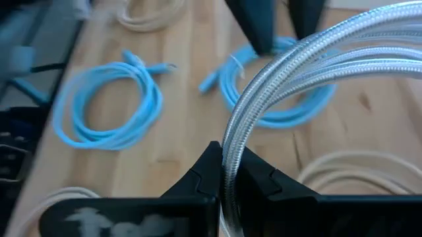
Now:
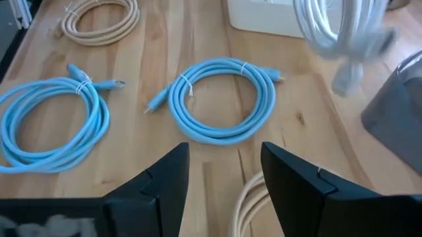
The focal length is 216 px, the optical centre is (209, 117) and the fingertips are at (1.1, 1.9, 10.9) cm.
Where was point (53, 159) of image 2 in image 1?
[114, 138]
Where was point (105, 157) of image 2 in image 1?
[160, 137]
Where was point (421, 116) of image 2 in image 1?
out of view
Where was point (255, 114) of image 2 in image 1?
[312, 98]
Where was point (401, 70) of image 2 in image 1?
out of view
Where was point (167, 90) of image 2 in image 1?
[218, 74]
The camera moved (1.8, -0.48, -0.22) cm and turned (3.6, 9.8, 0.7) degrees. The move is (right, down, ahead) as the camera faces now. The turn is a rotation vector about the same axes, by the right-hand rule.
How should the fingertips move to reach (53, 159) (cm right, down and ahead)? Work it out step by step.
Same point in image 1: (114, 138)
Lens distortion: small, but there's too little parallax to triangulate reliably
Depth by eye ≈ 24.7 cm
Right of the camera ≈ -18.1 cm
Down from the camera ≈ 4.9 cm
From the fingertips = (right, down, depth) - fingertips = (-18.1, 4.9, 24.7) - (1.1, 1.9, 10.9) = (-19.2, 3.0, 13.8) cm
Is that point where the fingertips would close? no
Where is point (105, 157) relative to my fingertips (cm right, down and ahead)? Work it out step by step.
Same point in image 1: (160, 137)
Lens distortion: small
With the camera's turn undone = (160, 137) rotated by (-3.6, -9.8, -0.7) degrees = (119, 153)
Shift in x = 119 - 105 = 14 px
Pixels from centre = 119 - 209 = -90 px
Depth = (focal length * move right - pixels from centre * move ahead) / shift = (216 * 1.8 - (-90) * (-0.22)) / 14 = (388.8 - 19.8) / 14 = 369 / 14 = 26.4 cm
Right of the camera = (x - centre x) * depth / focal length = (105 - 209) * 26.4 / 216 = -12.7 cm
Down from the camera = (y - centre y) * depth / focal length = (157 - 117) * 26.4 / 216 = 4.9 cm
From the fingertips = (right, down, depth) - fingertips = (-12.7, 4.9, 26.4) - (1.1, 1.9, 10.9) = (-13.8, 3.0, 15.5) cm
Is that point where the fingertips would close? no
